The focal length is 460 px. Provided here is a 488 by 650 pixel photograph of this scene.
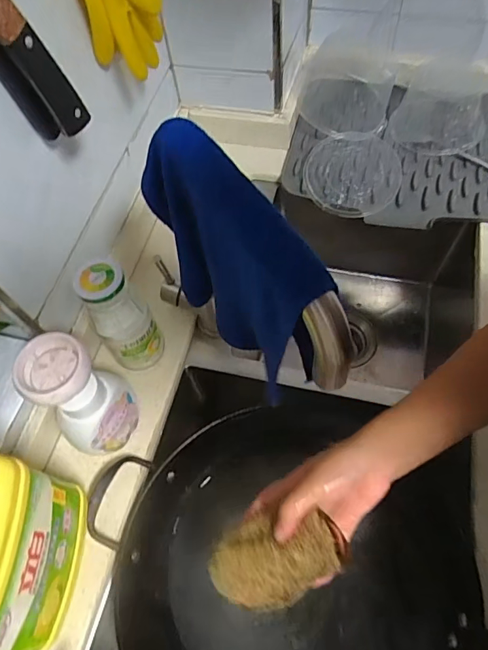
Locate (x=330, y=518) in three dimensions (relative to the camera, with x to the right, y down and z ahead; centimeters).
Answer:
(7.6, 17.1, 40.1)

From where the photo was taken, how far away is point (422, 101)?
0.738m

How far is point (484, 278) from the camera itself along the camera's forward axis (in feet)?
2.010

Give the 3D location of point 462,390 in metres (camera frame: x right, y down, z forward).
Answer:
(0.195, 0.059, 0.407)

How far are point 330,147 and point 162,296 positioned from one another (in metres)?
0.366

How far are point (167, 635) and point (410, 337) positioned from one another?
0.608 m

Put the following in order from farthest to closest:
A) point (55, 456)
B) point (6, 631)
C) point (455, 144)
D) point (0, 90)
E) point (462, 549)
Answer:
point (455, 144) > point (55, 456) > point (462, 549) > point (0, 90) > point (6, 631)

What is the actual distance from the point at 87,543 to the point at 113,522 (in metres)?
0.032

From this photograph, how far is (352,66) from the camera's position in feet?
2.536

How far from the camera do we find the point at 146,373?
22.55 inches

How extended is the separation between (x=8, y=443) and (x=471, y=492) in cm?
50.4

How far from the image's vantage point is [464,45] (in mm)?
716

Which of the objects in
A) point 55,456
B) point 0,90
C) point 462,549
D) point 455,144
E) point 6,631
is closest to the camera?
point 6,631

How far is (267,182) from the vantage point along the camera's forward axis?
0.735 m

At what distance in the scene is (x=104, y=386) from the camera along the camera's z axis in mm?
467

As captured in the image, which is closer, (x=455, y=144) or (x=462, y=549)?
(x=462, y=549)

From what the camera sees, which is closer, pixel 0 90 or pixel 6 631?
pixel 6 631

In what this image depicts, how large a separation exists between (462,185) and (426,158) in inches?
2.76

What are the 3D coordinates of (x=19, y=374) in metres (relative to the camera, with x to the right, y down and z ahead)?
(-0.190, 0.042, 0.386)

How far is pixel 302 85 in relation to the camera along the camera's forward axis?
0.790m

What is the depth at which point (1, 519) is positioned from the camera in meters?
0.334

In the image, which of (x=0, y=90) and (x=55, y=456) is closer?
(x=0, y=90)

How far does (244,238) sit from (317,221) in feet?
1.773
